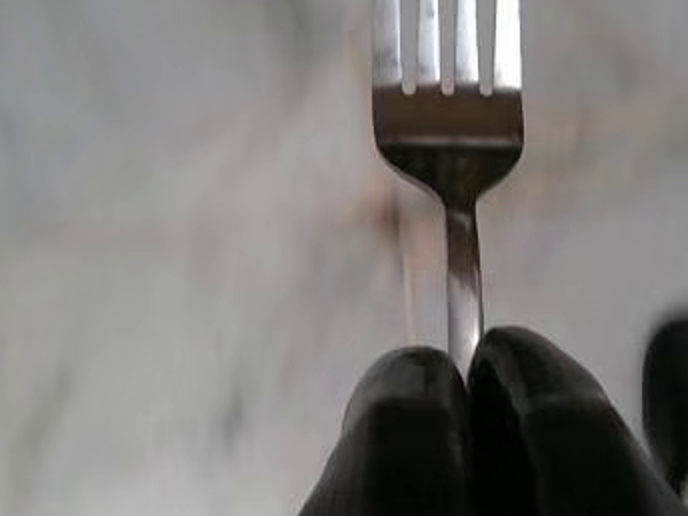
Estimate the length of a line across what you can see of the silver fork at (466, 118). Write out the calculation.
True span ≈ 2.4 cm
Edges: (373, 118), (523, 118)
Apparent span = 523 - 373 = 150 px
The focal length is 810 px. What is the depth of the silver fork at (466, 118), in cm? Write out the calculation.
Depth = focal length * true span / apparent span = 810 * 2.4 / 150 = 13.0 cm
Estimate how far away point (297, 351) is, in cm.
67.4
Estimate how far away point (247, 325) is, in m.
0.68
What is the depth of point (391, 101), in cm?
12.7
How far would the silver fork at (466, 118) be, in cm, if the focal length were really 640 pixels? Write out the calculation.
Depth = focal length * true span / apparent span = 640 * 2.4 / 150 = 10.2 cm
